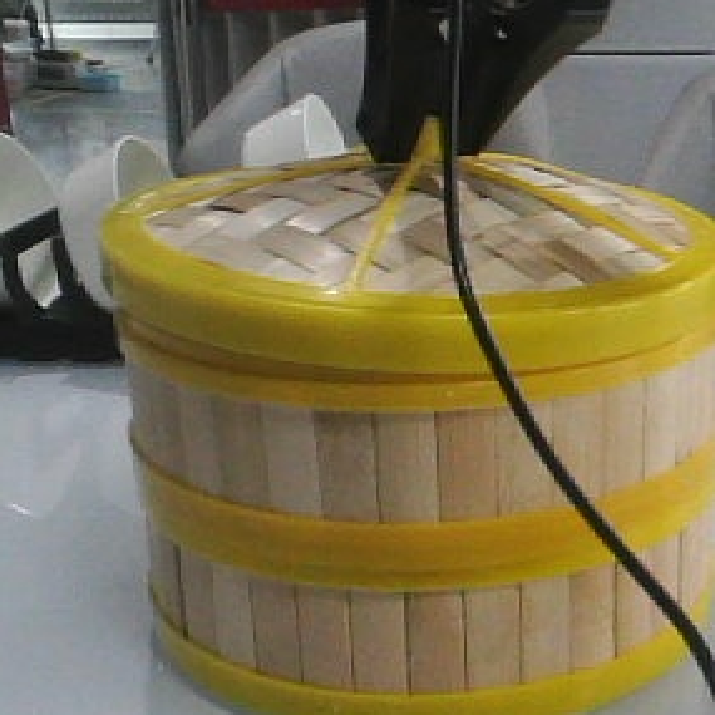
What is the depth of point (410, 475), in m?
0.365
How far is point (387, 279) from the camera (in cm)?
36.6
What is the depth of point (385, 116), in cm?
40.6
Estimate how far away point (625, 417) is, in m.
0.382
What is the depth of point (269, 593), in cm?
39.2
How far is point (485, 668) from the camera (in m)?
0.393
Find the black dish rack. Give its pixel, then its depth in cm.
(91, 334), 75.9 cm
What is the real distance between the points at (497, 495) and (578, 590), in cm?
4.6
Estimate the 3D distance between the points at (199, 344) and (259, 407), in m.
0.025
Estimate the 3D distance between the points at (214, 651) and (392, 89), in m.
0.194
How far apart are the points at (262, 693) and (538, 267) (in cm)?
16.4
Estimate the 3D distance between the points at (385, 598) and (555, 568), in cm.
5.4
